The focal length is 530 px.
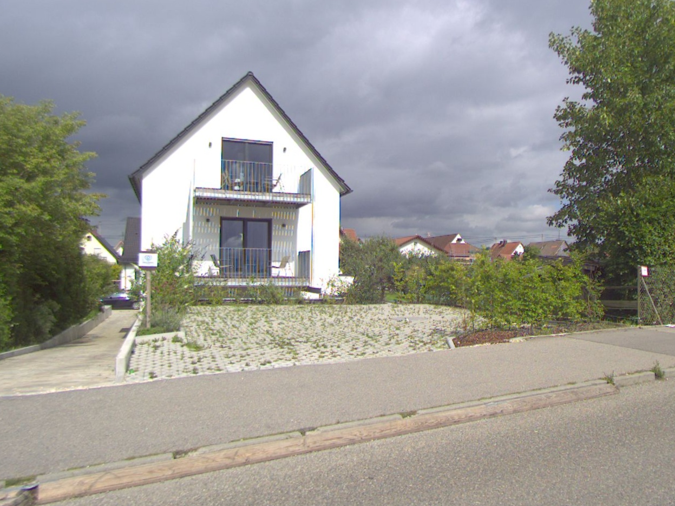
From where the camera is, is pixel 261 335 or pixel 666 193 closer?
pixel 261 335

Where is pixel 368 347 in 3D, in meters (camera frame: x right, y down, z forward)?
(0.49, 1.40, 8.22)

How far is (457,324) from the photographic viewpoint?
10.9 m

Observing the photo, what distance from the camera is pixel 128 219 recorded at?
60.2 m

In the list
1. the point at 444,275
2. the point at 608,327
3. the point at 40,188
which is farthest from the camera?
the point at 444,275

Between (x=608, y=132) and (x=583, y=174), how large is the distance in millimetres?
2654

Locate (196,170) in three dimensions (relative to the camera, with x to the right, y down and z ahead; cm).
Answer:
(-525, -297, 2017)

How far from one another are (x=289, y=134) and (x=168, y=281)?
11.3 meters

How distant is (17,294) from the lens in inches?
658

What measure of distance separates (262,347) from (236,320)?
3.31 meters

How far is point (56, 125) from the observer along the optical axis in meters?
15.5

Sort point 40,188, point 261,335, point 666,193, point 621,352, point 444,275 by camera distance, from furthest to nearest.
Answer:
point 444,275 > point 40,188 > point 666,193 > point 261,335 > point 621,352

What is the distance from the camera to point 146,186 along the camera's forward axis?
19.6m

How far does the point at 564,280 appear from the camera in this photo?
36.0 feet

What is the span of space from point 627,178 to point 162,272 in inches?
498

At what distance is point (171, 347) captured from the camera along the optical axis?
7958 mm

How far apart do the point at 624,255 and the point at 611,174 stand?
12.3 ft

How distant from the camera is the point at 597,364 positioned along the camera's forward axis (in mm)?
6714

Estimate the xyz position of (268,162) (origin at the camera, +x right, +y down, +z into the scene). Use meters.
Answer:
(-2.67, -3.38, 20.94)

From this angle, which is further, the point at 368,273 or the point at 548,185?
the point at 368,273

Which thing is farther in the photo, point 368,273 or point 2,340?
point 368,273

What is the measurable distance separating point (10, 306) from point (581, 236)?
55.9 feet

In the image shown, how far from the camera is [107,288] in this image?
47237 mm
